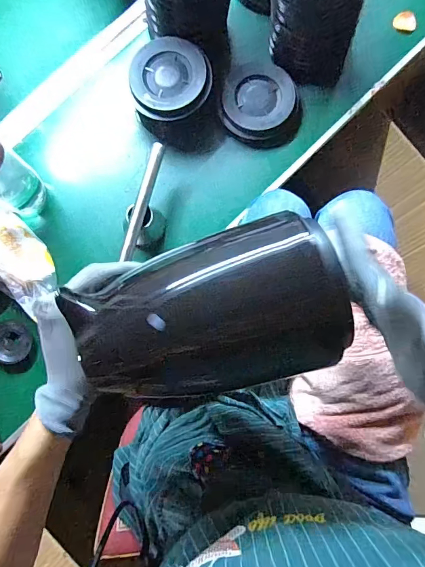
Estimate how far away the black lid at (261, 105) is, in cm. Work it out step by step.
Edges: (261, 61), (261, 149)
Physical size ≈ 13.3 cm
Apparent size = 149 - 61 = 88 px
Focal length ≈ 380 px
Depth = focal length × physical size / apparent size = 380 × 13.3 / 88 = 57.4 cm
